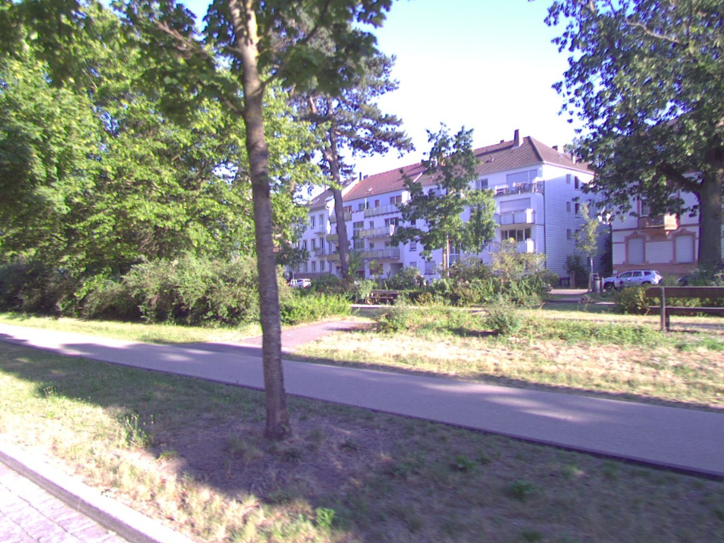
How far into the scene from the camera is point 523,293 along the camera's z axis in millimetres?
24951

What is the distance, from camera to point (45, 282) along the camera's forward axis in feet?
78.5

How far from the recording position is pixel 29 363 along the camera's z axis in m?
9.69

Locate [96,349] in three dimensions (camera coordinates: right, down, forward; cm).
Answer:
(-578, 165, 1148)

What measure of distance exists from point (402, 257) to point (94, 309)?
46802 millimetres

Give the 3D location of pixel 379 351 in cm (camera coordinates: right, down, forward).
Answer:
(31, 136, 922)

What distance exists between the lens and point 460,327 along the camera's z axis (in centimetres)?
1109

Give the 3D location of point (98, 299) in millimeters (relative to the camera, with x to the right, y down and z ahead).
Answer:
(-9608, 970, 19280)

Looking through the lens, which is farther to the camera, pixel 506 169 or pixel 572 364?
pixel 506 169

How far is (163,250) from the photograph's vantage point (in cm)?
1942

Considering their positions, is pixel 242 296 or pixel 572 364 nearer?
pixel 572 364

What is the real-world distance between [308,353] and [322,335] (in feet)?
6.48

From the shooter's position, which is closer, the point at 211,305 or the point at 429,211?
the point at 211,305

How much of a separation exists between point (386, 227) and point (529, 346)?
59.8 m

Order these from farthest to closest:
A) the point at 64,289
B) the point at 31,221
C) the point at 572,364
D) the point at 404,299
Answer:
the point at 64,289 → the point at 31,221 → the point at 404,299 → the point at 572,364

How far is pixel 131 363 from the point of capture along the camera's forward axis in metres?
9.34

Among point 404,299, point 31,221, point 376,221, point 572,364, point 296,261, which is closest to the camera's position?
point 572,364

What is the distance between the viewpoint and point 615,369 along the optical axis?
696cm

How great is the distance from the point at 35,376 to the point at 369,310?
2084cm

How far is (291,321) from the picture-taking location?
1345 cm

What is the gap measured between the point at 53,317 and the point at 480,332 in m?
18.4

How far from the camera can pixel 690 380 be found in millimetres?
6268

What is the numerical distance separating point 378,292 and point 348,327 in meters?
18.1
